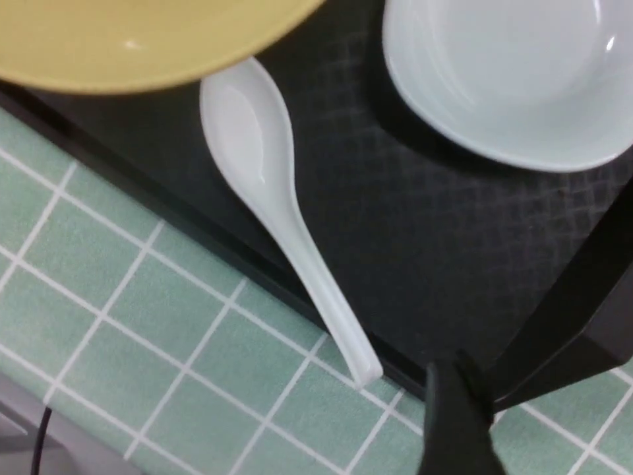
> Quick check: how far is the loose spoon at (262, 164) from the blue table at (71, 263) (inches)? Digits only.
4.2
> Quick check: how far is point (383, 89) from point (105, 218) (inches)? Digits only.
5.8
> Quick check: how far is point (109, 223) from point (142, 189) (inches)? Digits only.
1.0
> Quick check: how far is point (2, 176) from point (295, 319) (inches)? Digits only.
6.1
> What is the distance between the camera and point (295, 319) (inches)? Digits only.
11.6
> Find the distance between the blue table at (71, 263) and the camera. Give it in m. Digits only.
0.294
